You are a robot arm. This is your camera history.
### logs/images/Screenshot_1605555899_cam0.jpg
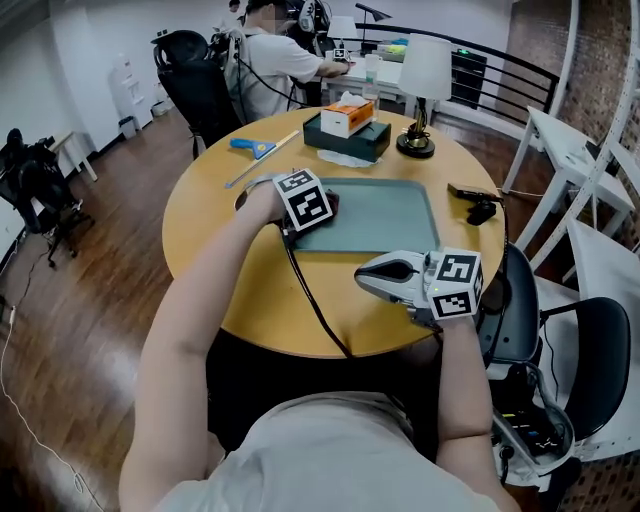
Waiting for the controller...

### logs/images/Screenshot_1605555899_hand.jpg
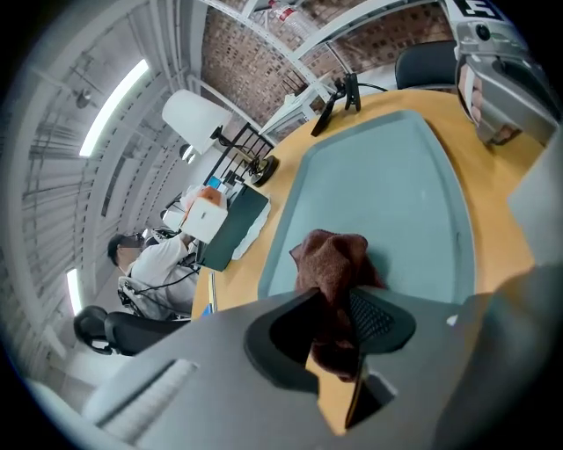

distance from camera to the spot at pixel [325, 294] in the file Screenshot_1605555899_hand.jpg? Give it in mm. 97 mm
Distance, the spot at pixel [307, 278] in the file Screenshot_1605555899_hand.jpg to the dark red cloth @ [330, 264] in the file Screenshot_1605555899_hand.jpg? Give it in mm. 24 mm
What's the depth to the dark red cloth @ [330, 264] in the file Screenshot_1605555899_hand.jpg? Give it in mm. 107 mm
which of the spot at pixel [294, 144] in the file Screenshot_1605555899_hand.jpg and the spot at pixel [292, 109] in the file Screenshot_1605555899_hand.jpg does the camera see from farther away the spot at pixel [292, 109] in the file Screenshot_1605555899_hand.jpg
